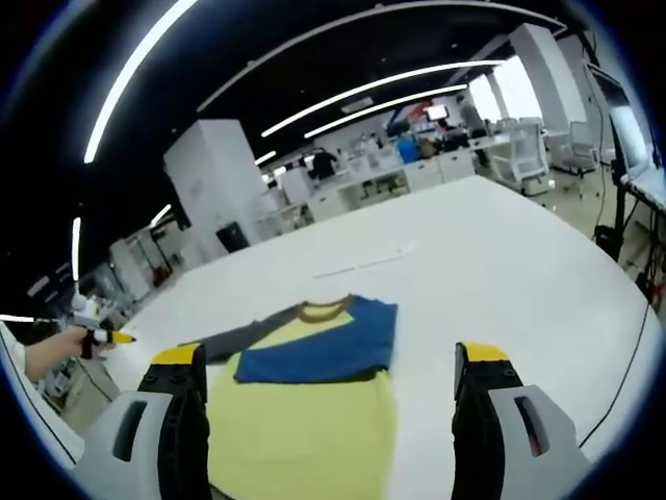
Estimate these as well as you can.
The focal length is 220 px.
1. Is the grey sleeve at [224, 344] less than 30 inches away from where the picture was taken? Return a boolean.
true
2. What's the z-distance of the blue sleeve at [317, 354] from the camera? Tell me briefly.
Approximately 13.8 inches.
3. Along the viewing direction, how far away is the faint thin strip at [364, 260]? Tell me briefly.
Around 23.9 inches.
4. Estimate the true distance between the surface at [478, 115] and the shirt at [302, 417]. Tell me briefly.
I'd say 203.0 inches.
